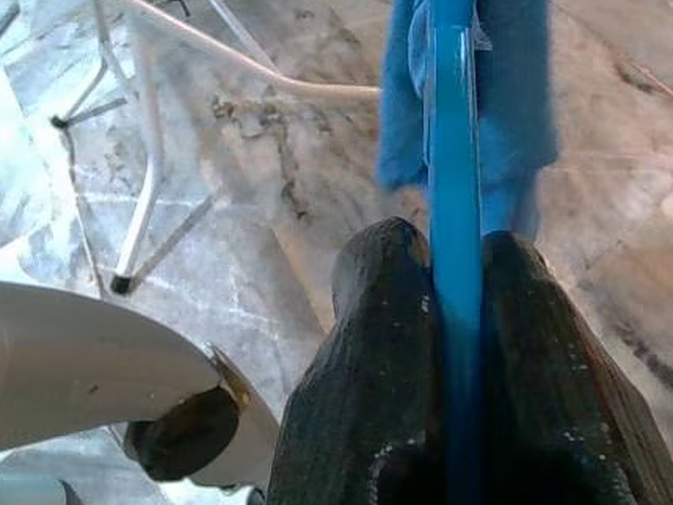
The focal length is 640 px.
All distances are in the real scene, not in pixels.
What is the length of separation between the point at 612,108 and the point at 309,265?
1.667 ft

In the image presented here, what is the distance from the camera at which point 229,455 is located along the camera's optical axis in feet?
1.70

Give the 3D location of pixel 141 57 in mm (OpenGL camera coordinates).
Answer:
(-274, 277, -921)

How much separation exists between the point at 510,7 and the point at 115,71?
121.8 cm

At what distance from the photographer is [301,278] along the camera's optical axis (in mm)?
947

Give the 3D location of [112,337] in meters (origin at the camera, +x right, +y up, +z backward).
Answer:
(-0.137, -0.053, -0.403)

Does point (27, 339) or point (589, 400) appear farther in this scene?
point (27, 339)

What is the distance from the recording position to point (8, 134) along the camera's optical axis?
1.42 meters

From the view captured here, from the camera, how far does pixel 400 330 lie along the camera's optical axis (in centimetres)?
6.6

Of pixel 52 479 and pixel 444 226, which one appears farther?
pixel 52 479

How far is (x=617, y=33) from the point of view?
3.172 feet

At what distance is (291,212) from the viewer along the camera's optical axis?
101.6 cm

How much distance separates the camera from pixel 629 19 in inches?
38.21

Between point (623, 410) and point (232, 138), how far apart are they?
113.1 centimetres

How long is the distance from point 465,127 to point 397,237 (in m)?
0.02

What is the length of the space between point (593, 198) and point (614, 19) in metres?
0.34

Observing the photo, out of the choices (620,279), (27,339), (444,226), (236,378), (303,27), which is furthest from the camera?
(303,27)

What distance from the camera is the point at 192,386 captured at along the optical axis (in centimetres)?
46.7

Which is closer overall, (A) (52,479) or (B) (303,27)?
(A) (52,479)

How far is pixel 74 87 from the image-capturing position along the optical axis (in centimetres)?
142.2

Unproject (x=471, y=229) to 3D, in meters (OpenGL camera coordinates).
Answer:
(0.018, 0.003, -0.081)

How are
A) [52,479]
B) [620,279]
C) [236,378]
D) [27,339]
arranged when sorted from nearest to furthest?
[27,339]
[236,378]
[620,279]
[52,479]

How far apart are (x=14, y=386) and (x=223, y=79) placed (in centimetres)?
98.2
